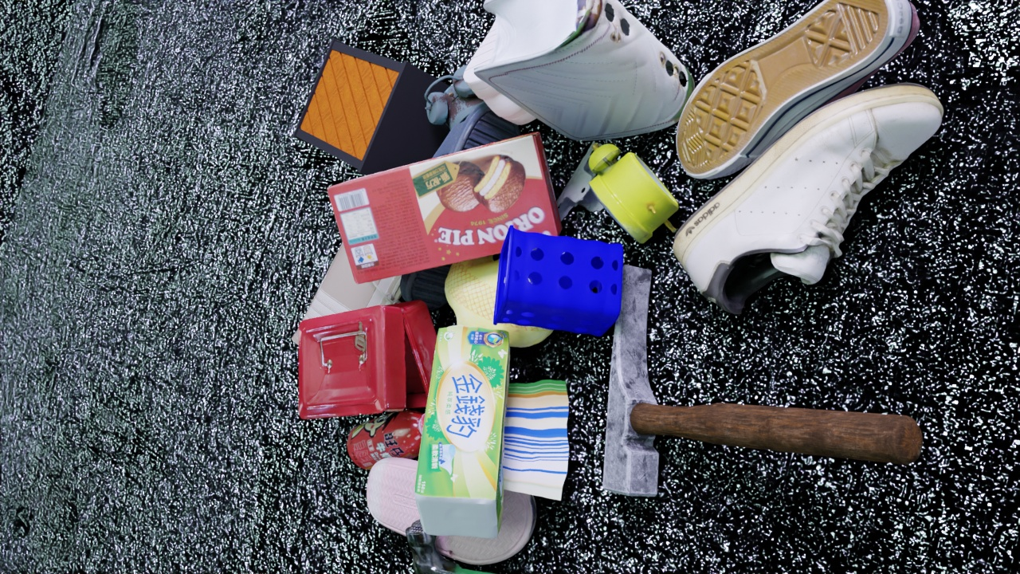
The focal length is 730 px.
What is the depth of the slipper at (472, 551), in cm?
81.9
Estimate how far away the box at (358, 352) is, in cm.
88.3
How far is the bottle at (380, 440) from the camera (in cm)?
88.4
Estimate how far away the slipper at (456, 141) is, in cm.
89.0
